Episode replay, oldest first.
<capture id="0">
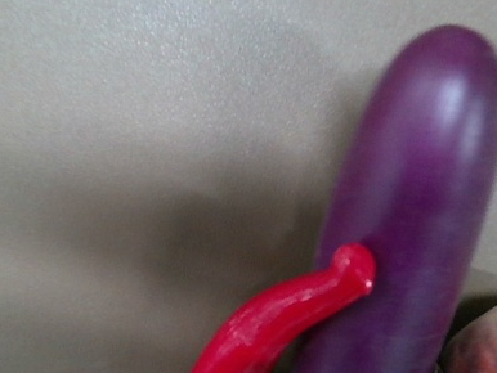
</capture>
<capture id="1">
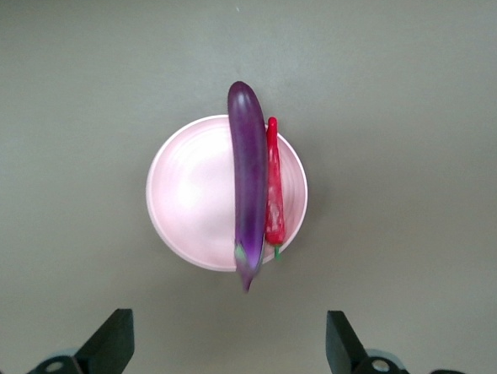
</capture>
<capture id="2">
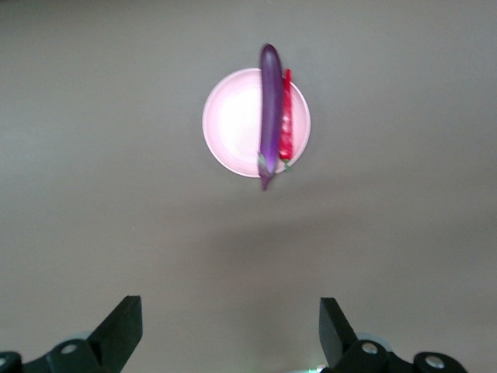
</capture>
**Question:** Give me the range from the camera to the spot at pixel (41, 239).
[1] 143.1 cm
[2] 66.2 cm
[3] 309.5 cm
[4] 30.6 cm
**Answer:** 2

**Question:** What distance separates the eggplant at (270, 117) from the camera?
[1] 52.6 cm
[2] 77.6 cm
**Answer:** 1

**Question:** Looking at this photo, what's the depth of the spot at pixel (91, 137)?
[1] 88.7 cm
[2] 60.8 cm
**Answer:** 2

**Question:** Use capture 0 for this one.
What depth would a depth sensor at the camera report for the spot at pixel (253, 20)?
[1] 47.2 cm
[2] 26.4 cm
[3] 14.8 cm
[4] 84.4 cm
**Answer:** 3

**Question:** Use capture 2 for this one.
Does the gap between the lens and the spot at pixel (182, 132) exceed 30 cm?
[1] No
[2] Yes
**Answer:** 2

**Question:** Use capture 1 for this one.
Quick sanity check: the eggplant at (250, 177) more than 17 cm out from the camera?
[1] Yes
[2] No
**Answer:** 1

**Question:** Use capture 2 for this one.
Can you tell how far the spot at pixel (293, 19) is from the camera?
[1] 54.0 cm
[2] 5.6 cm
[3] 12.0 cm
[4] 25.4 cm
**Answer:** 1

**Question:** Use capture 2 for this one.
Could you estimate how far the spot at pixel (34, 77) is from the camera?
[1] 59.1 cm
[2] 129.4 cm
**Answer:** 1

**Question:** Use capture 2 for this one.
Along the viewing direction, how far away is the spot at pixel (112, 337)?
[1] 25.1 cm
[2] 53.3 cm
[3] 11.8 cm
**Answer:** 3

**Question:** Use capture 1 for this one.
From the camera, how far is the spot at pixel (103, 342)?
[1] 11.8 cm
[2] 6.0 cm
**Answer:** 1

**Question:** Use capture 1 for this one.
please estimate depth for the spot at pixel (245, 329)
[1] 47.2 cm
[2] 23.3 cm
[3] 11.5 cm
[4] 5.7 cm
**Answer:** 1

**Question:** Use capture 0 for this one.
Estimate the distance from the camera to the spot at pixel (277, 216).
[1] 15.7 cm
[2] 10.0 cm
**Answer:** 1

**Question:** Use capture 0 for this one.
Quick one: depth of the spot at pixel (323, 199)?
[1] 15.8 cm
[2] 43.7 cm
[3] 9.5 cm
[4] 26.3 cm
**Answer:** 1

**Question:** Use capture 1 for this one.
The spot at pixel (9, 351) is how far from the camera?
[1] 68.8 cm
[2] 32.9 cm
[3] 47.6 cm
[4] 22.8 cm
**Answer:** 3

